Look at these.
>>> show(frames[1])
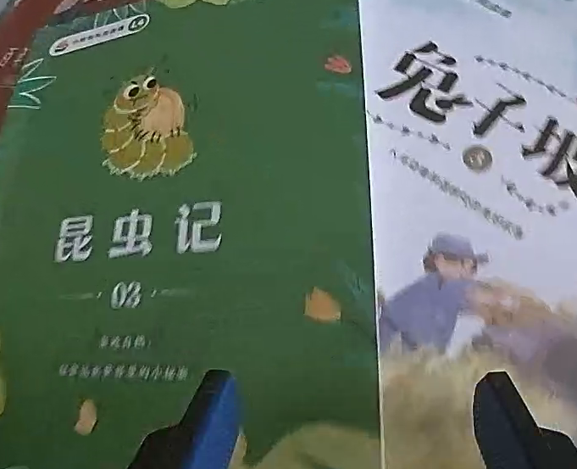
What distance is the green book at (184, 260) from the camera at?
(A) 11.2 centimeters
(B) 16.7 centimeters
(B) 16.7 centimeters
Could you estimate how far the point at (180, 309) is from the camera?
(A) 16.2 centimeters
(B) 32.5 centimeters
(A) 16.2 centimeters
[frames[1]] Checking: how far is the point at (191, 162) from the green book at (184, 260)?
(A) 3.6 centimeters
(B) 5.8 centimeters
(A) 3.6 centimeters
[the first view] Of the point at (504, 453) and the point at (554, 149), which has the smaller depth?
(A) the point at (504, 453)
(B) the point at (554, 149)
(A) the point at (504, 453)
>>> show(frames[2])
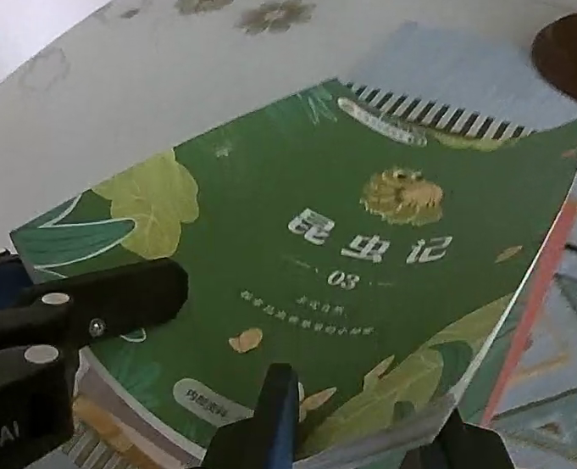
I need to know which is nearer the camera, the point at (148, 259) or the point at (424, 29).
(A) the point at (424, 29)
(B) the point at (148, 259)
(B) the point at (148, 259)
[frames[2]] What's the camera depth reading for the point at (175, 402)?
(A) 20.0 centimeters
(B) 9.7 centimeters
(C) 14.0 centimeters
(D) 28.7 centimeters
(C) 14.0 centimeters
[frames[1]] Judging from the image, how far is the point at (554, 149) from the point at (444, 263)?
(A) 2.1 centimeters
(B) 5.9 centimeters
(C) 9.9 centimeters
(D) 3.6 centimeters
(B) 5.9 centimeters
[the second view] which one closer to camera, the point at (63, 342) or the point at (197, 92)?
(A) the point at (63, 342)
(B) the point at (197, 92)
(A) the point at (63, 342)
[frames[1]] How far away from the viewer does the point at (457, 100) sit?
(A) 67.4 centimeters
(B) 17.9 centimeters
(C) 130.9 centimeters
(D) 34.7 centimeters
(B) 17.9 centimeters
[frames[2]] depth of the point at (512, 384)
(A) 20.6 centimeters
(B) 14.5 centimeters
(A) 20.6 centimeters
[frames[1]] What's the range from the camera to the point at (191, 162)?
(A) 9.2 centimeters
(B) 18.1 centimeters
(B) 18.1 centimeters
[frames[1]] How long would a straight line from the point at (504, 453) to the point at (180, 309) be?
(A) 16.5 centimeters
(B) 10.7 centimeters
(B) 10.7 centimeters
